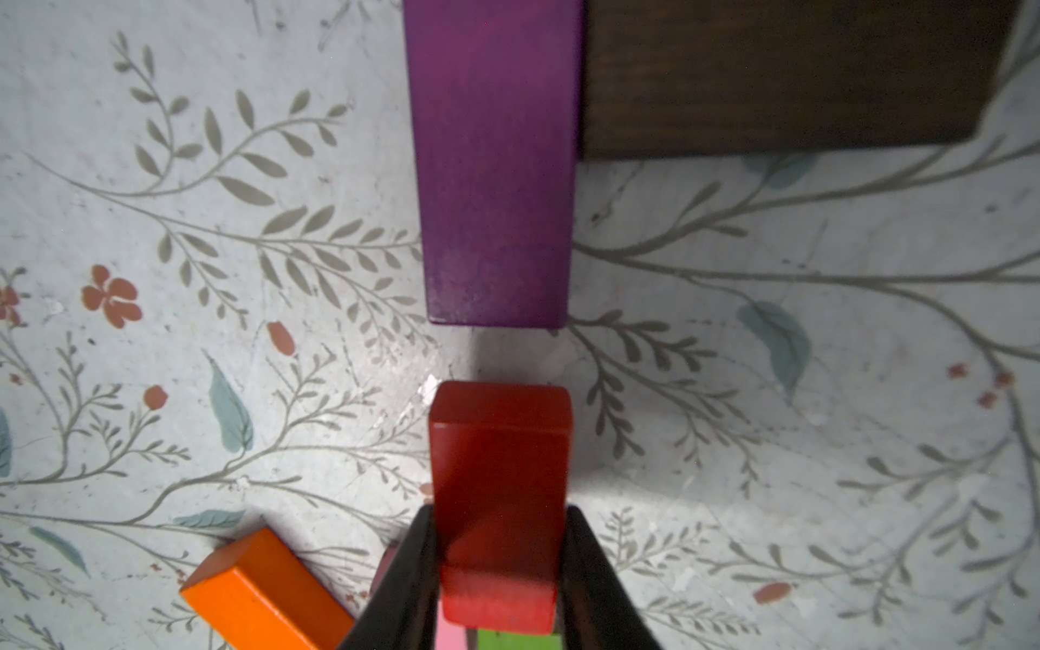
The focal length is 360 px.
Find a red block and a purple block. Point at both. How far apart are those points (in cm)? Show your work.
Red block: pixel (501, 467), depth ≈ 7.4 cm
Purple block: pixel (495, 168), depth ≈ 6.4 cm
Gap in the image plane ≈ 5.2 cm
Depth gap = 7.4 - 6.4 = 1.0 cm
Straight-line distance = sqrt(gap in the image plane^2 + depth gap^2) = sqrt(5.2^2 + 1.0^2) = 5.3 cm
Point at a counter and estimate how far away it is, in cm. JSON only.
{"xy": [169, 392], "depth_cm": 10.7}
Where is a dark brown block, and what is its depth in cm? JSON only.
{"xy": [788, 72], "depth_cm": 5.5}
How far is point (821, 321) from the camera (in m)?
0.081
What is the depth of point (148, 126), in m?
0.082
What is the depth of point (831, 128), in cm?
5.7
